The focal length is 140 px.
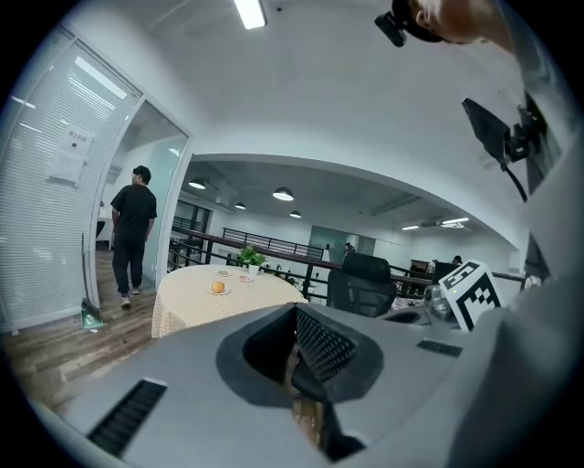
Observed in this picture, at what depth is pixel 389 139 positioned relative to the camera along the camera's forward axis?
4.639 ft

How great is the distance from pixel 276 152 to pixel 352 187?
12.747ft

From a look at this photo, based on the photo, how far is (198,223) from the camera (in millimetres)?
6333

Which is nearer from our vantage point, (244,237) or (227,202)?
(227,202)

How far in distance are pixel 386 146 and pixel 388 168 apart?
33.7cm

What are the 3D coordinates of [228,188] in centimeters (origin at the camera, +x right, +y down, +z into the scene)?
(-250.9, -186.6, 498.6)

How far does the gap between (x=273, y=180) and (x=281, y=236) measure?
10.242 feet

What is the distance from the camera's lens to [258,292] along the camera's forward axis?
35.70 inches

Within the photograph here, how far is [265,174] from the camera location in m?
4.929

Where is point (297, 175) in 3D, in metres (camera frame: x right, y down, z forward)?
(0.201, -2.154, 4.611)

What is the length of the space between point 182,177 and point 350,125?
2508 millimetres

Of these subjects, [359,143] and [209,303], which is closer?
[209,303]

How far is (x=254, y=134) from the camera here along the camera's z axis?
1.647 metres

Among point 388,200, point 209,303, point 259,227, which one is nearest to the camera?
point 209,303

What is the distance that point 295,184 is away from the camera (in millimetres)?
5370

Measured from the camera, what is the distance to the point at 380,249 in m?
6.788

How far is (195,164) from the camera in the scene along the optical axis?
412.5 cm
